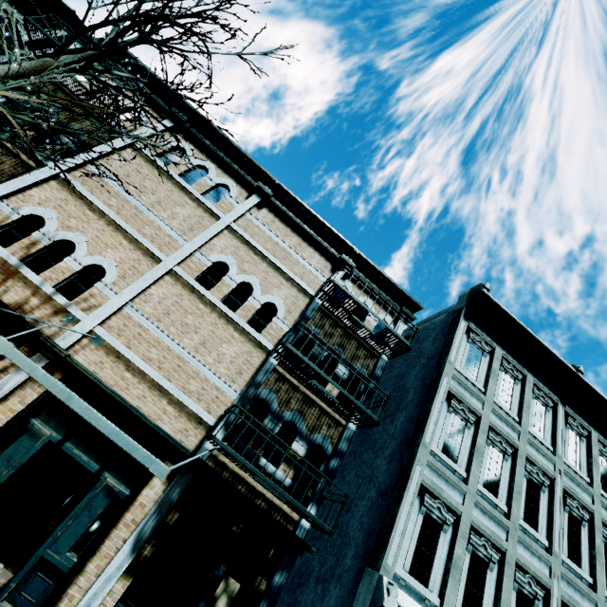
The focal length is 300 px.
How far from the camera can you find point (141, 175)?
955 centimetres

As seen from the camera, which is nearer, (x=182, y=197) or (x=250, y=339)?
(x=250, y=339)

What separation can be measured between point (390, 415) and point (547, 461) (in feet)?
17.2

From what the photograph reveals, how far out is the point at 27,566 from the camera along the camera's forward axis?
214 inches

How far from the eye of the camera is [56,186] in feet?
27.3

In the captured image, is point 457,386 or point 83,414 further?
point 457,386

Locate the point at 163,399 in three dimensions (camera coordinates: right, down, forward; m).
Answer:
(-3.34, 2.30, 7.25)

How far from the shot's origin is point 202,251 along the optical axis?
366 inches

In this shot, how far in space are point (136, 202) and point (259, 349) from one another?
5736 millimetres

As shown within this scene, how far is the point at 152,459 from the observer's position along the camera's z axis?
4.28 meters

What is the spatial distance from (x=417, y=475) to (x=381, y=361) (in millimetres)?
3394

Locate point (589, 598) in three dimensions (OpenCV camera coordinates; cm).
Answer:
(800, 827, 849)

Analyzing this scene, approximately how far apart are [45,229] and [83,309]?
2407mm

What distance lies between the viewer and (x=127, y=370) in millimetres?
7203

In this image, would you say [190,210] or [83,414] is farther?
[190,210]

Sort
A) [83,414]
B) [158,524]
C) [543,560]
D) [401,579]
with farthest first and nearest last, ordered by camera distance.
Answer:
[543,560] > [401,579] > [158,524] > [83,414]

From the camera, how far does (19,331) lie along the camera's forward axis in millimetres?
6629

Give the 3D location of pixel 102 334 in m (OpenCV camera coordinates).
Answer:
(-4.78, 0.73, 7.23)

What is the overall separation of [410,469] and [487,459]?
10.4ft

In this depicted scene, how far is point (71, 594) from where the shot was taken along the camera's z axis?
5418 millimetres

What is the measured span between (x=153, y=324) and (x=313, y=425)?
5.08m

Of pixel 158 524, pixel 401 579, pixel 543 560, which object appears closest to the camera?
pixel 158 524

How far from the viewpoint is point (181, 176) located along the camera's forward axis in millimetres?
10359
